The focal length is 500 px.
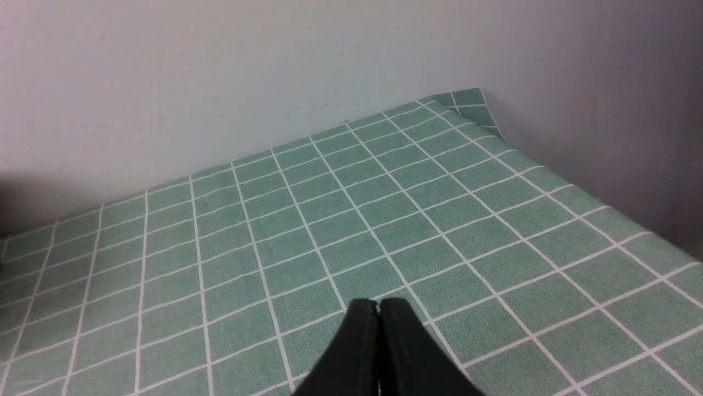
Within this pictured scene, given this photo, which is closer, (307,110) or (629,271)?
(629,271)

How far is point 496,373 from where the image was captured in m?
0.284

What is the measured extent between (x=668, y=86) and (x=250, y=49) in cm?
63.0

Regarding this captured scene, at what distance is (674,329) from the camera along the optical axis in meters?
0.284

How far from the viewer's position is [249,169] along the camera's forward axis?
21.97 inches

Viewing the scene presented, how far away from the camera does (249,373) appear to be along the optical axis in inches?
12.58

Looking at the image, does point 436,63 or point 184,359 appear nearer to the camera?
point 184,359

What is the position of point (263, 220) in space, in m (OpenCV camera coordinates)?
(-0.092, 0.013, 0.466)

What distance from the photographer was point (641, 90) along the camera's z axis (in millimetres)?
748

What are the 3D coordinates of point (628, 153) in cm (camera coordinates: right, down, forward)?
(42.8, -8.7, 80.7)

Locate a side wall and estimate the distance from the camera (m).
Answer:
(632, 99), 0.752 m

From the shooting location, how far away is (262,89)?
0.557 meters

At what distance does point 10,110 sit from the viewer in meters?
0.482

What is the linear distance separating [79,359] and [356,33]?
415 millimetres

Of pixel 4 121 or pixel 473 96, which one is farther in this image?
pixel 473 96

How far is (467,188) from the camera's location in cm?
44.2

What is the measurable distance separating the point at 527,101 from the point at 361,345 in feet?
2.164

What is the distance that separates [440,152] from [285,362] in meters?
0.275
